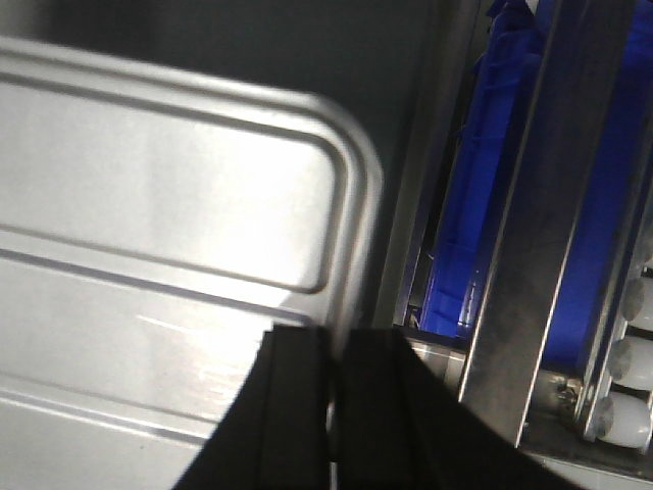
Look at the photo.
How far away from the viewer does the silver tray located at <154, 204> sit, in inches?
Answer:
It's 4.9 inches away.
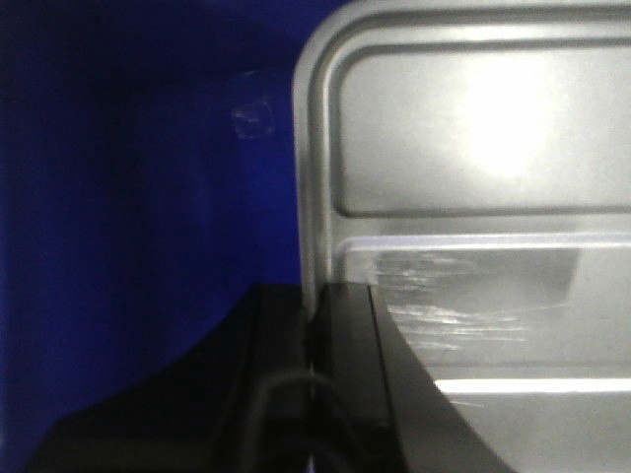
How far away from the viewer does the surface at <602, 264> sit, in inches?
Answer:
It's 4.9 inches away.
